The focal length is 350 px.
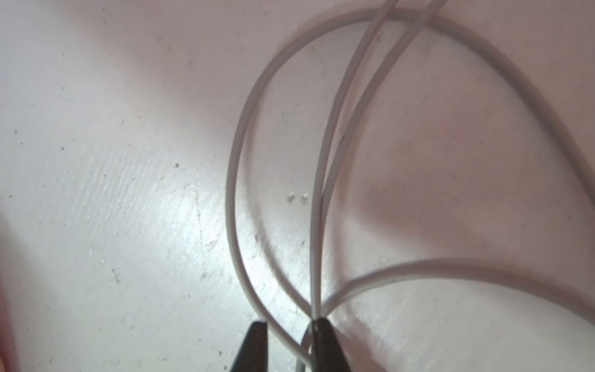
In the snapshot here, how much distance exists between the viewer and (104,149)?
0.540 feet

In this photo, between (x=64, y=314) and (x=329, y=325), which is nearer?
(x=329, y=325)

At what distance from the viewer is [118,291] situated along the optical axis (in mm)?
180

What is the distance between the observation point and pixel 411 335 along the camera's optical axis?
13.1 centimetres

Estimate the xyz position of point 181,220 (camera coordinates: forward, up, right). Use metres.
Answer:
(0.157, -0.013, -0.051)

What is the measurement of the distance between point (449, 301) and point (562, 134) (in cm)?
6.0

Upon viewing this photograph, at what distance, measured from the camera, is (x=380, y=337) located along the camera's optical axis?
0.135 metres

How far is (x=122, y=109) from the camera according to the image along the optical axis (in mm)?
156

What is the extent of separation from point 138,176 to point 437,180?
4.98 inches

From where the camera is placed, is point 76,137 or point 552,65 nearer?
point 552,65

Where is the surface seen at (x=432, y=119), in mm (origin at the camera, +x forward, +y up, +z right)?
(112, 20, 43)

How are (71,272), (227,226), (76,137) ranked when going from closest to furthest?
(227,226), (76,137), (71,272)

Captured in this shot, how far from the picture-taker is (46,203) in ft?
0.611

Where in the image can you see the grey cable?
[235, 154]

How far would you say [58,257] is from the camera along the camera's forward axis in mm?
191

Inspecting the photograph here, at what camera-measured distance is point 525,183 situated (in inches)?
4.24

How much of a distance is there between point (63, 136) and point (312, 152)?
13.1 centimetres

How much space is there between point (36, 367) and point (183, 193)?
0.154 metres
